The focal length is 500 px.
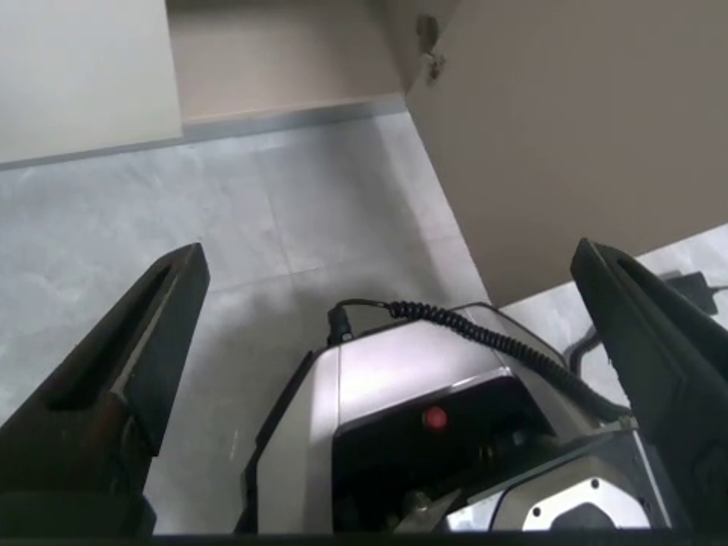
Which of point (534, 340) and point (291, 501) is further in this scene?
point (534, 340)

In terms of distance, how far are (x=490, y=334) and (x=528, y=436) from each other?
129 mm

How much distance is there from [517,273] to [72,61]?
1.898ft

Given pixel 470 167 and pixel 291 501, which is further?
pixel 470 167

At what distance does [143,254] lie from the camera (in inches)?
29.55

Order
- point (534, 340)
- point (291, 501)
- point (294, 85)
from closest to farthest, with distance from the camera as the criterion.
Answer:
point (291, 501), point (534, 340), point (294, 85)

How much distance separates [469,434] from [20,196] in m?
0.716

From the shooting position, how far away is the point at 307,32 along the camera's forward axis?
2.566 feet

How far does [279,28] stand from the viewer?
0.770 metres

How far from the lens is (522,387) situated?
61.8 centimetres

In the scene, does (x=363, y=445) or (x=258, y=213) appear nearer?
(x=363, y=445)

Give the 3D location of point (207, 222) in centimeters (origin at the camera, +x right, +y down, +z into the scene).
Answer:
(-25.5, -8.2, 79.4)

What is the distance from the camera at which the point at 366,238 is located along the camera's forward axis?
868 millimetres

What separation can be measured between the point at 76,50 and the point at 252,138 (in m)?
0.376

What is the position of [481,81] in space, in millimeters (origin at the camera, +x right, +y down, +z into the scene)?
(153, -251, 650)

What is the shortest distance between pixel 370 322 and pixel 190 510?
372mm

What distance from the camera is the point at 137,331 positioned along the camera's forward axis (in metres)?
0.132

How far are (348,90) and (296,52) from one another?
9.8 cm

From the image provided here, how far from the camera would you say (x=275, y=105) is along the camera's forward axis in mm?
726

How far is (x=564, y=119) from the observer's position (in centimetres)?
54.3

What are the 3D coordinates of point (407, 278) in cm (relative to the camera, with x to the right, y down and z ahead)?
(7.5, 0.9, 87.1)

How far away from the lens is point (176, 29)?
717 mm

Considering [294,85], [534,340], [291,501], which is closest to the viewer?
[291,501]
